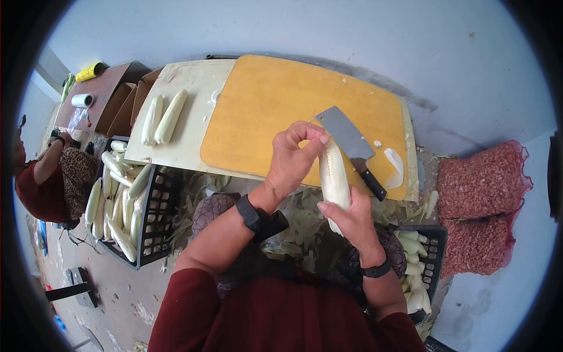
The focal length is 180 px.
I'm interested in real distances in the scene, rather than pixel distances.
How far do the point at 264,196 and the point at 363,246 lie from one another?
18.2 centimetres

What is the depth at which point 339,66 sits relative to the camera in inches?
20.52

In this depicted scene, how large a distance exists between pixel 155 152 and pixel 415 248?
0.95 m

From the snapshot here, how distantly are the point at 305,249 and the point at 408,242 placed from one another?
16.49 inches

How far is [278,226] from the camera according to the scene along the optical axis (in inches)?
12.04

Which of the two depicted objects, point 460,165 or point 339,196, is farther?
point 460,165

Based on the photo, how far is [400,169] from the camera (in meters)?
0.45

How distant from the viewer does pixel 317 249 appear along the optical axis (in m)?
0.70

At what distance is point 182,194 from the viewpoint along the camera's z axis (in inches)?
25.62

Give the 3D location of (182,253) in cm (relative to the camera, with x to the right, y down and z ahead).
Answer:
(-17.0, 12.4, 23.5)

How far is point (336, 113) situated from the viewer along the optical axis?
1.570ft

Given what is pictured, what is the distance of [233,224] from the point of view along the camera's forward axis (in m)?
0.25

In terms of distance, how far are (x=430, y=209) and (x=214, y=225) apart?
1004mm

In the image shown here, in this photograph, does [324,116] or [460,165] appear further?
[460,165]

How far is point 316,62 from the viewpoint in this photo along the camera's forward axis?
530 millimetres

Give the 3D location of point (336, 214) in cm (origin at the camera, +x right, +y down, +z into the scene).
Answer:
(7.6, 5.9, 27.0)

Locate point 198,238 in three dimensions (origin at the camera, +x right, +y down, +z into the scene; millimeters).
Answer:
(-138, 96, 241)

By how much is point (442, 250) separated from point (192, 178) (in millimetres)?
1098

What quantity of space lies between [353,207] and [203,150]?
362mm

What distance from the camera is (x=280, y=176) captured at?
0.801ft

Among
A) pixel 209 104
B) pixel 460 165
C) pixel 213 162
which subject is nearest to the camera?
pixel 213 162

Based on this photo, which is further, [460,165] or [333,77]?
[460,165]

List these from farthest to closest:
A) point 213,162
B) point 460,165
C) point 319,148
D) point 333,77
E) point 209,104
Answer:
point 460,165 → point 333,77 → point 209,104 → point 213,162 → point 319,148
